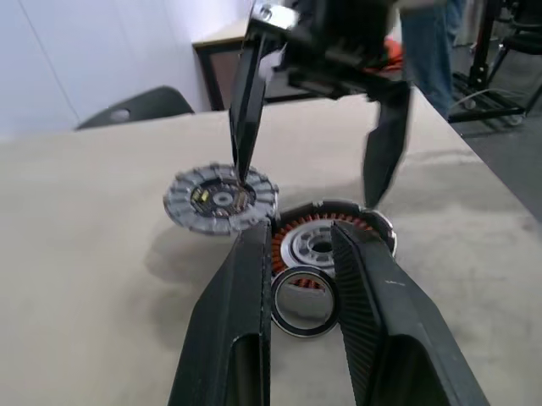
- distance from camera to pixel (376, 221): 231 mm
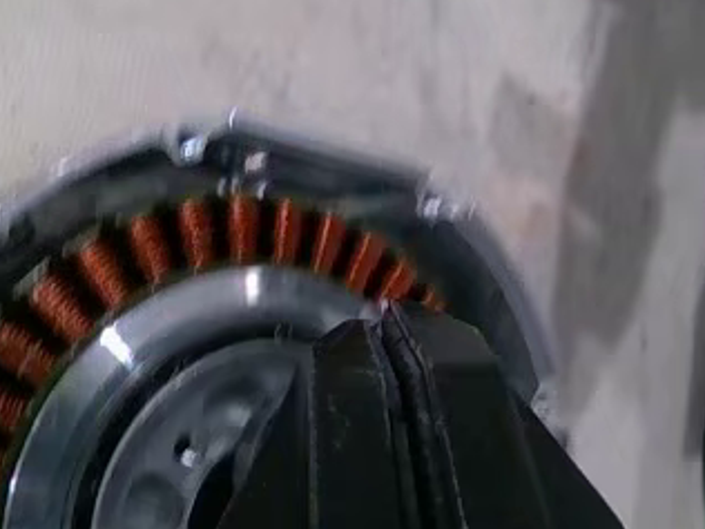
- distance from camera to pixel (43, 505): 95 mm
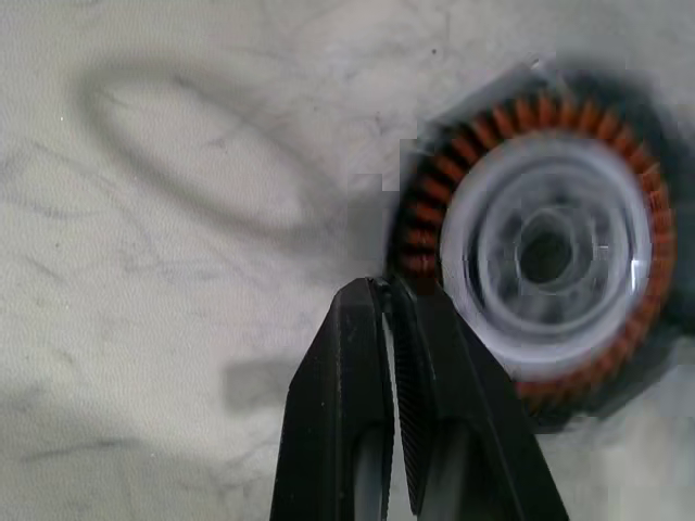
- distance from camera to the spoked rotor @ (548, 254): 109 mm
